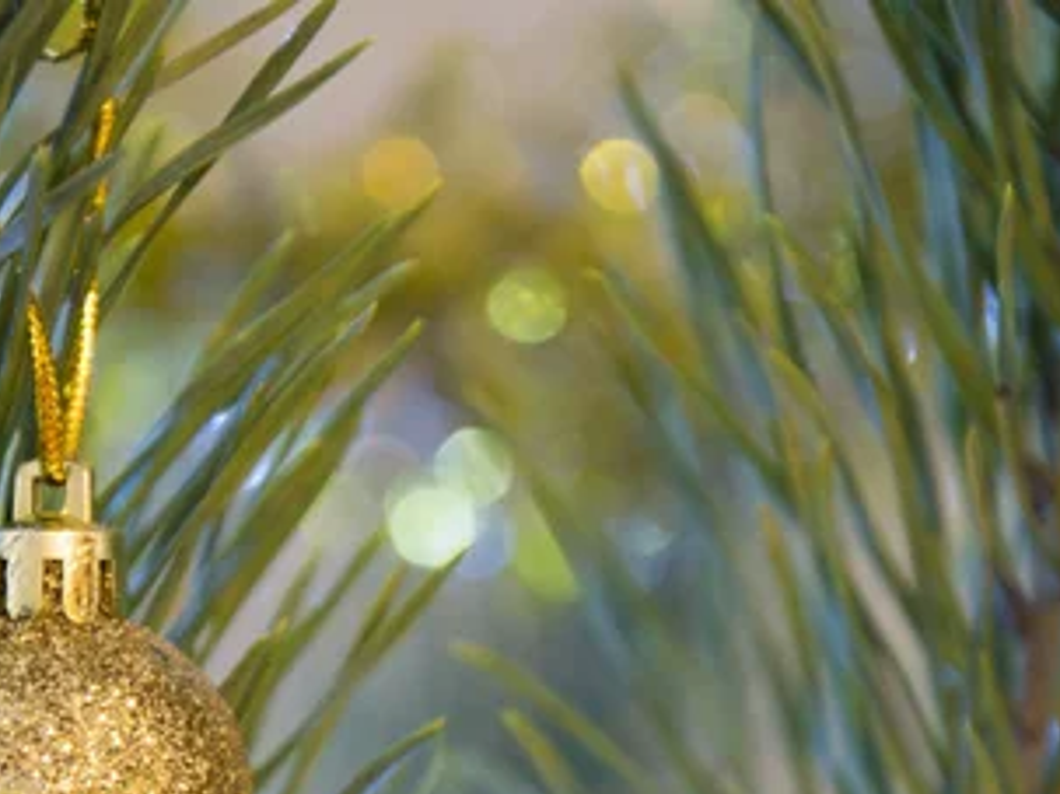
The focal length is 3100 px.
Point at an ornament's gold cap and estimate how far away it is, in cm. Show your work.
Pixel: (54, 554)
Edges: (40, 463), (57, 613)
Size in pixels = sqrt((57 - 40)**2 + (613 - 463)**2) = 151 px
True size ~ 1.2 cm
Distance = focal length * true size / size in pixels = 3100 * 1.2 / 151 = 24.6 cm
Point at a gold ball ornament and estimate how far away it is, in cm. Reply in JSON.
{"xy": [54, 774], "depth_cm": 24.8}
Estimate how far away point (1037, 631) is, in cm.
28.3
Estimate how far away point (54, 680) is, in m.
0.25
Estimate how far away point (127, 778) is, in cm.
24.7
